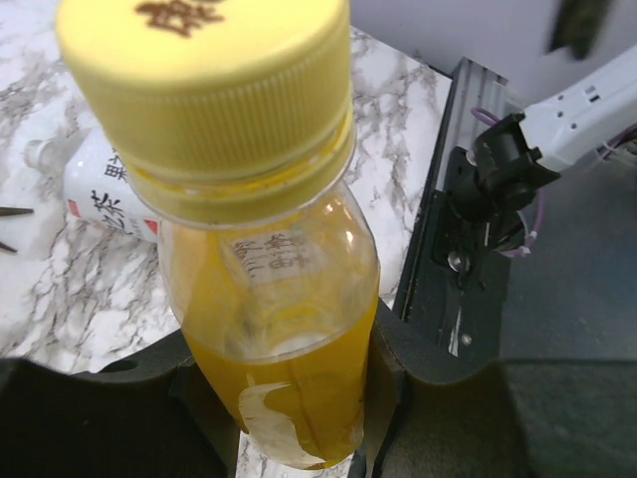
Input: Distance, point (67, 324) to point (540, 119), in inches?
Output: Roughly 19.4 inches in a straight line.
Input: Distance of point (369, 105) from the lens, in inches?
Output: I'd say 22.6 inches.
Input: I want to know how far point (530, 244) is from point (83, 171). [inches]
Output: Around 21.8 inches.
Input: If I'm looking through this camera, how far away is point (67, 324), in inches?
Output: The camera is 13.6 inches from point (67, 324).
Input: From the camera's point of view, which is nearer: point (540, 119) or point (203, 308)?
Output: Closer: point (203, 308)
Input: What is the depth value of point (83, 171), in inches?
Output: Approximately 13.1 inches.
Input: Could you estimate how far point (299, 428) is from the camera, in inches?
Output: 4.0 inches.
